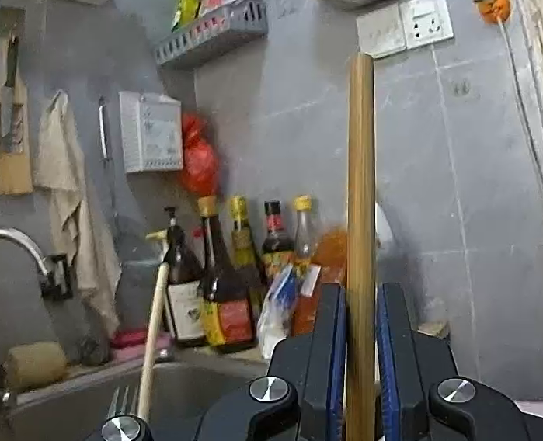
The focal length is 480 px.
**Question:** camera to point (506, 99) distance pls
In cm, please. Use a full sentence.
**Answer:** The camera sees point (506, 99) at a depth of 64 centimetres.

**Question:** Camera-to-point (466, 344) range? In cm, please. Use a full sentence.
**Answer:** In camera coordinates, point (466, 344) has a depth of 72 centimetres.

**Question:** What's the depth of point (454, 108) in this frame? In cm, please. Use a full sentence.
**Answer:** The image puts point (454, 108) at a depth of 69 centimetres.

**Question:** Distance of point (140, 338) from camera < 40 centimetres?
**Answer:** No.

